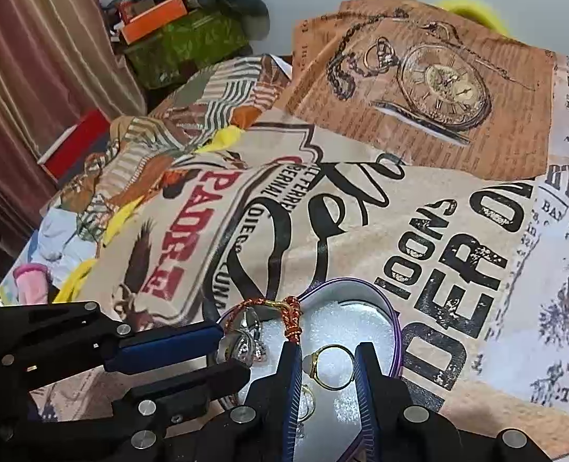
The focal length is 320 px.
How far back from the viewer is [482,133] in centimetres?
32.8

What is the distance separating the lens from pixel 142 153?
2.371 ft

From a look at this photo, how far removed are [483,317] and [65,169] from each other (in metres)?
1.17

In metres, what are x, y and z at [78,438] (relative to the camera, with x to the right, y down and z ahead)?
(-0.073, 0.065, 0.076)

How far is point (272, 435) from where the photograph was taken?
0.07 m

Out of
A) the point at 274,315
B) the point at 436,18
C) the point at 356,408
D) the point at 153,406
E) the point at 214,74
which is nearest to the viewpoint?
the point at 153,406

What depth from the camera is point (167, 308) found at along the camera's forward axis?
0.699ft

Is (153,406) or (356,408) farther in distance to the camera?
(356,408)

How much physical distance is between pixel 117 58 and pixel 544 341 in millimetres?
1822

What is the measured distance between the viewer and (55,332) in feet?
0.41

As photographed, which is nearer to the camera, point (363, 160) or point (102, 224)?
point (363, 160)

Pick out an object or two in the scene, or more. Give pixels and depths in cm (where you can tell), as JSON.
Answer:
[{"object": "gold ring", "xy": [330, 367]}, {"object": "newspaper-print bedspread", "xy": [490, 252], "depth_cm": 17.1}]

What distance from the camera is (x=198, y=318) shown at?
0.688 ft

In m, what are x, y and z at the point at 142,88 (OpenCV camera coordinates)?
(-0.763, -0.771, 1.492)

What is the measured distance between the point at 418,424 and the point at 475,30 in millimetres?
578

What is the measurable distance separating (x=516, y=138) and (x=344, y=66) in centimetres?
23.5

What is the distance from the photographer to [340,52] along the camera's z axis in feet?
1.24

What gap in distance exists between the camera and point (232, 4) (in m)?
1.21
